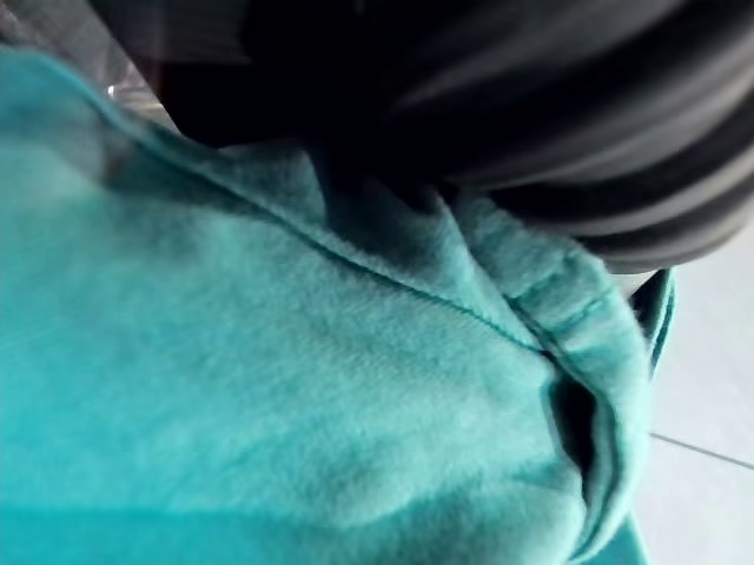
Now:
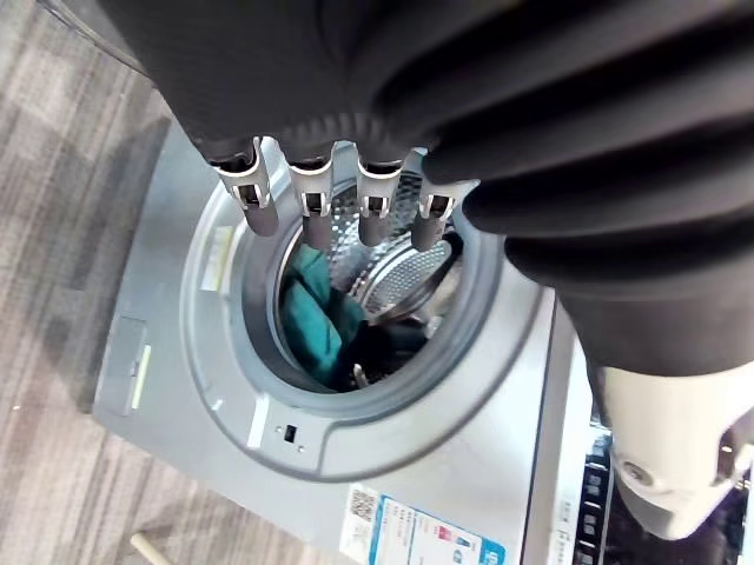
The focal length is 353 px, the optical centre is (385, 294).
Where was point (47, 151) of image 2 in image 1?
out of view
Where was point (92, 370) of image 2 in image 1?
out of view
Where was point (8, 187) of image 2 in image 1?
out of view
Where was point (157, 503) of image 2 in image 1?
out of view
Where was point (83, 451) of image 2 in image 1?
out of view
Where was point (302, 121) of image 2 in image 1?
moved
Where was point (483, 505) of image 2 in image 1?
out of view
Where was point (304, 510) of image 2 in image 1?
out of view
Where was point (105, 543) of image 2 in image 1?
out of view
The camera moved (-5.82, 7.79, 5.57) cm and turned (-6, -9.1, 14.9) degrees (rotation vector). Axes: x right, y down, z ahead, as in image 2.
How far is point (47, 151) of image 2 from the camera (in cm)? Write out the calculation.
Same point in image 1: out of view, so can't triangulate
Estimated depth ≈ 51.1 cm
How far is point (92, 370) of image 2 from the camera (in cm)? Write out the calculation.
Same point in image 1: out of view, so can't triangulate
Estimated depth ≈ 58.1 cm
